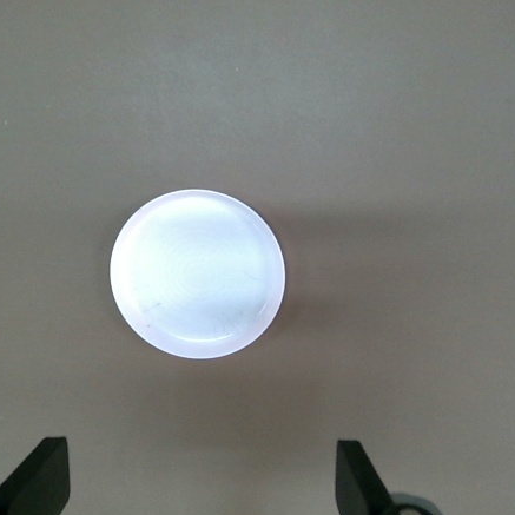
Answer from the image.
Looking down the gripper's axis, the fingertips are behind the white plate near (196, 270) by 33.8 cm.
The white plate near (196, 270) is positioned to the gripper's left.
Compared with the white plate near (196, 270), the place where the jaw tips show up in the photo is lower.
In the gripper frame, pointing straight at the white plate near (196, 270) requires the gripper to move up.
